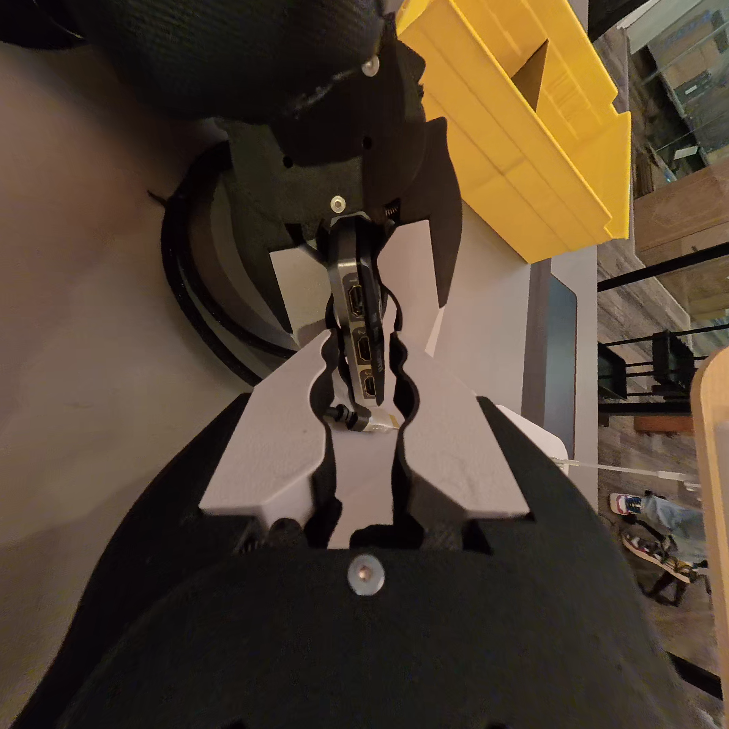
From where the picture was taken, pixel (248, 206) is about 127 mm away.
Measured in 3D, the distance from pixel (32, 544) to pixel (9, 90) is 232 mm.
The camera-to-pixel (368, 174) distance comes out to 116 mm.
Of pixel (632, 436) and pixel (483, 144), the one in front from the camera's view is pixel (483, 144).
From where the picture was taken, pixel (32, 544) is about 144 mm away.
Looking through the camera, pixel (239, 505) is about 64 mm away.
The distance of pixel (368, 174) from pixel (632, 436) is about 2780 mm.
